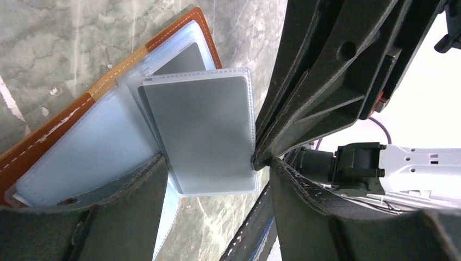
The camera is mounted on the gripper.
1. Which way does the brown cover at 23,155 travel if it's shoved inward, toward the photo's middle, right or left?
right
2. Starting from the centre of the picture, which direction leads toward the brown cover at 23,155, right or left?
left
